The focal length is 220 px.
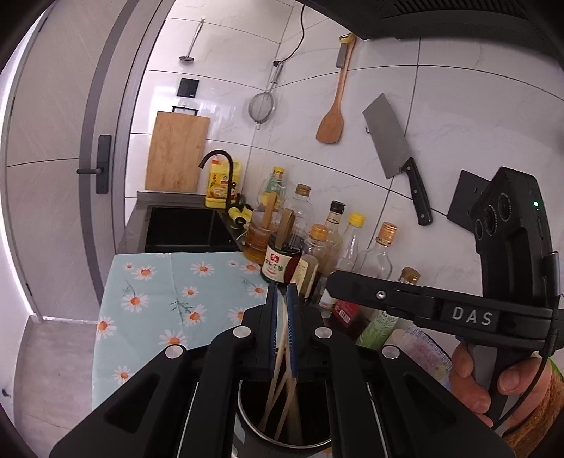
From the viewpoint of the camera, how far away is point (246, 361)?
0.068m

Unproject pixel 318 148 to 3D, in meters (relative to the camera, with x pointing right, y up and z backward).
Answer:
(0.099, 0.249, -0.581)

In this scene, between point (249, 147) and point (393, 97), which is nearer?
point (393, 97)

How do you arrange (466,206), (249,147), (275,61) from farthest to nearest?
(249,147) → (275,61) → (466,206)

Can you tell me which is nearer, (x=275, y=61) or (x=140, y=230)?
(x=140, y=230)

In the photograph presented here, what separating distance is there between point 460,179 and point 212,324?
0.511m

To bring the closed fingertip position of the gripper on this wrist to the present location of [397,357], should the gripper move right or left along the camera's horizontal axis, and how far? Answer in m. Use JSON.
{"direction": "right", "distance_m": 0.040}

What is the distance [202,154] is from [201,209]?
0.252m

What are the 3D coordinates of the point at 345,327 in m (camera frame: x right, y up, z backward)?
(0.129, -0.190, -0.410)

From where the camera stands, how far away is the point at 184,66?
0.665m

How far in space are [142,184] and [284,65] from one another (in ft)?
2.756

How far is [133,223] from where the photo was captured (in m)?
0.649

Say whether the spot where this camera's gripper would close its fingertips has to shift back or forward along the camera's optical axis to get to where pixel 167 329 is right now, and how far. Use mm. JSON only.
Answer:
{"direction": "forward", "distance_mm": 198}

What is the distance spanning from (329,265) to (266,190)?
0.355 metres

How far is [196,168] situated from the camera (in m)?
0.913

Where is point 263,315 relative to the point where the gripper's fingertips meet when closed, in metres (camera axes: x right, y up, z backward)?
(-0.009, -0.001, 0.037)

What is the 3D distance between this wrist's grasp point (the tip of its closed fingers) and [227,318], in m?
0.323

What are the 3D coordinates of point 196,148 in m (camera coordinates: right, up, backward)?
(-0.391, 0.395, -0.871)

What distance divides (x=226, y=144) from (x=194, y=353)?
40.47 inches

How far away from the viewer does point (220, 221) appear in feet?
2.973

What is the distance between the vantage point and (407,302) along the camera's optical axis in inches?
3.73

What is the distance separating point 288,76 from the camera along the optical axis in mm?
718

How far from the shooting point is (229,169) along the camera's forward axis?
0.862 m

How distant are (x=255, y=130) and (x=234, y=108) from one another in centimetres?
15.8

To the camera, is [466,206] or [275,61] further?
[275,61]

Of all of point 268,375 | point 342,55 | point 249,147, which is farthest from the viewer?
point 249,147

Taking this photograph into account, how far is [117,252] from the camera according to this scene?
1.566 ft
